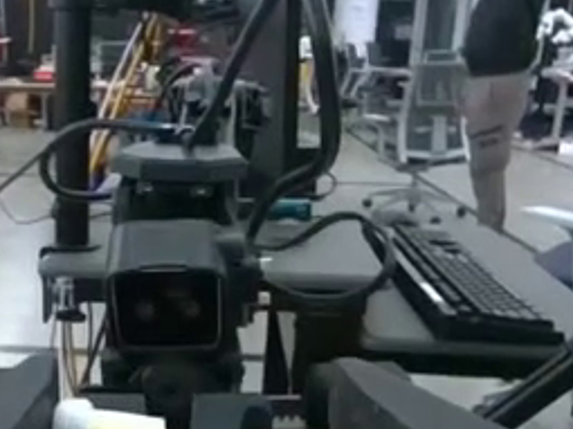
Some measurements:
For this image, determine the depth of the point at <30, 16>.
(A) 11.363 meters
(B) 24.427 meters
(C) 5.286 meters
(C)
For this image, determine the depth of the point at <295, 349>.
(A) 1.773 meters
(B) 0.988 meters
(B)
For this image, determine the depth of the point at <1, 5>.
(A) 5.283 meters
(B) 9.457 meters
(A)
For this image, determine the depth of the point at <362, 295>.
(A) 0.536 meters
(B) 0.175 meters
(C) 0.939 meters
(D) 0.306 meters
(C)
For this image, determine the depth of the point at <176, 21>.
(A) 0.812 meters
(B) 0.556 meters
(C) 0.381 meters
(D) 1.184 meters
(D)
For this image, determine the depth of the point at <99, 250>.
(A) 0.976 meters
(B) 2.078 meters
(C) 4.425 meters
(A)
